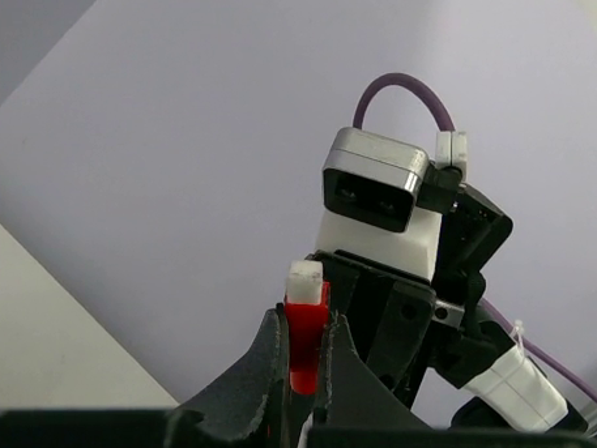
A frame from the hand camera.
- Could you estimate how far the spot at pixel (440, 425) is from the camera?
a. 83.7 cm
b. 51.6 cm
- a
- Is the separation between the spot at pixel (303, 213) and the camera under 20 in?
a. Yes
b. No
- b
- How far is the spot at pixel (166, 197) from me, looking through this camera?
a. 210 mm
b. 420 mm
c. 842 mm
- c
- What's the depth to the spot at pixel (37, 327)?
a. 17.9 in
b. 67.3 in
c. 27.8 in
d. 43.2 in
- c
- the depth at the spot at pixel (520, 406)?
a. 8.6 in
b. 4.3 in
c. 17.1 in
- c
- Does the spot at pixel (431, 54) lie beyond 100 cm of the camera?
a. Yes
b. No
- b
